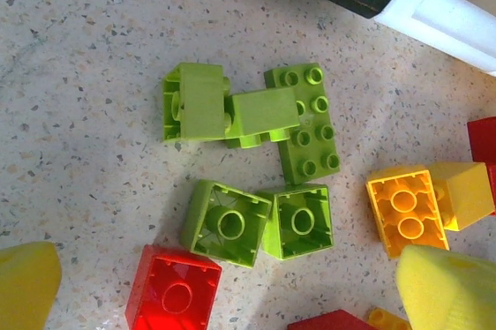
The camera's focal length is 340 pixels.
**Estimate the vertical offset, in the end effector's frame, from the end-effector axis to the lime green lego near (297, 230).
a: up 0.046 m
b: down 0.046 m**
b: down 0.046 m

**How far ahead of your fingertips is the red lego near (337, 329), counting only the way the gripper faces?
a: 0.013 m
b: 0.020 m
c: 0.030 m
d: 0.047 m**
d: 0.047 m

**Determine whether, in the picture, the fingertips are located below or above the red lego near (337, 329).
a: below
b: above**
b: above

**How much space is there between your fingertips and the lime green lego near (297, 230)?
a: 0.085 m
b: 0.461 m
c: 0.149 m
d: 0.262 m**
a: 0.085 m

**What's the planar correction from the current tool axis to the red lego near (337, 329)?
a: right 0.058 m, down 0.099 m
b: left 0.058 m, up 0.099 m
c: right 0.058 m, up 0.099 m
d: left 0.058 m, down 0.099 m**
a: right 0.058 m, down 0.099 m

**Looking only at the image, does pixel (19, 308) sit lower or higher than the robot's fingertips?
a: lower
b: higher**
a: lower

